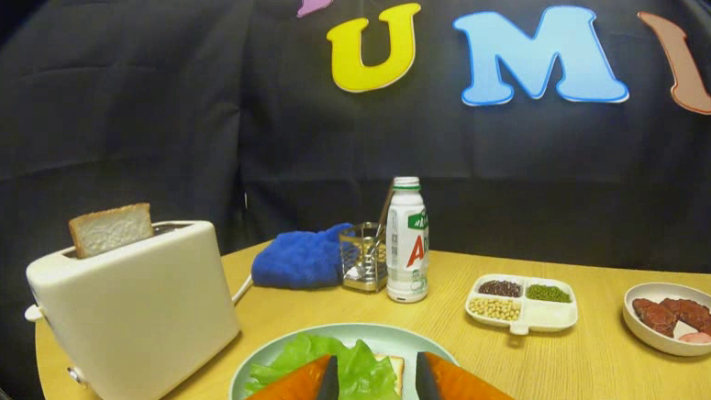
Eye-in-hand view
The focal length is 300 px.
what depth is point (560, 327) at
A: 28 cm B: 9 cm C: 16 cm D: 5 cm
Answer: A
whether the bench @ (608, 373) is farther from the viewer than point (437, 267)
A: No B: Yes
Answer: A
What's the range from the camera to the blue mitt @ (300, 257)?
A: 11 cm B: 23 cm C: 50 cm D: 110 cm
Answer: C
Report the depth value at the toaster @ (138, 314).
A: 39 cm B: 20 cm C: 5 cm D: 10 cm
Answer: B
Depth reading at the bottle @ (408, 239)?
A: 71 cm B: 213 cm C: 123 cm D: 41 cm
Answer: D
Which is the more distant of point (324, 96) and point (490, 236)?
A: point (324, 96) B: point (490, 236)
Answer: A
